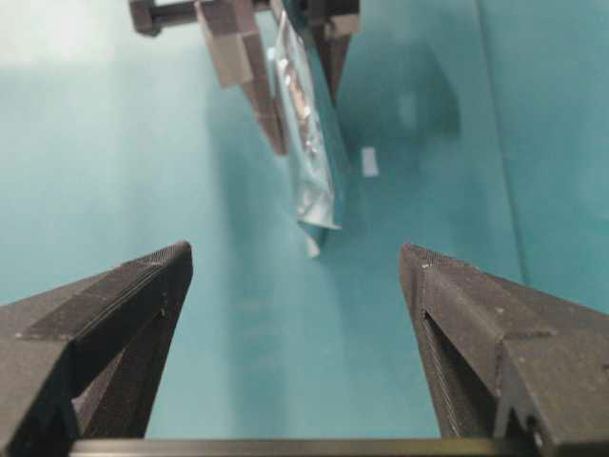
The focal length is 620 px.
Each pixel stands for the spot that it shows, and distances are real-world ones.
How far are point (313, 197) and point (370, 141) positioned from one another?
0.124m

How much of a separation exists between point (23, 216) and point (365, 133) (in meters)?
0.226

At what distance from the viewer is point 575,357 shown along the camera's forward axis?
0.270ft

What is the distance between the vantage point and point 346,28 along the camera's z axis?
1.089 feet

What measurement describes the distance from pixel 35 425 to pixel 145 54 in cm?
36.5

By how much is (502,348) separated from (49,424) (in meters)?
0.066

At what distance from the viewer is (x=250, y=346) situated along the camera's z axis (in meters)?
0.382

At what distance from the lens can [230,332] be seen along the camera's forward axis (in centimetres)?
38.3

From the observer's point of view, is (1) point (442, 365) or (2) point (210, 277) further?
(2) point (210, 277)

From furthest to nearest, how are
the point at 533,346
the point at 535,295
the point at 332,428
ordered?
the point at 332,428, the point at 535,295, the point at 533,346

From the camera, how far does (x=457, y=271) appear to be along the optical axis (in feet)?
0.404

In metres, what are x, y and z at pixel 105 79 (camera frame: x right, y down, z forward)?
(-0.129, -0.105, 0.409)

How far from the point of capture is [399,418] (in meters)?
0.375

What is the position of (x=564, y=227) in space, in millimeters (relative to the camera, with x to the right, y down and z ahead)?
(168, -7, 394)

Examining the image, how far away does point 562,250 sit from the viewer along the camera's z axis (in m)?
0.391

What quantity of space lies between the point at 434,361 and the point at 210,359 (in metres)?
0.272

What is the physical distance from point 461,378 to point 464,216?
28.5 centimetres

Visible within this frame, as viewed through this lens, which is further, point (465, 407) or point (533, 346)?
point (465, 407)

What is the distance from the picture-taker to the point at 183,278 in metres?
0.148

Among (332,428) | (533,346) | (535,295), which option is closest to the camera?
(533,346)

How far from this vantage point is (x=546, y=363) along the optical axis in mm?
81

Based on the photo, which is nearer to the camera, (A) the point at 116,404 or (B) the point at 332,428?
(A) the point at 116,404

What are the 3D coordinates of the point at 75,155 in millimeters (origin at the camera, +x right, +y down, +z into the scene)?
(-146, -53, 401)
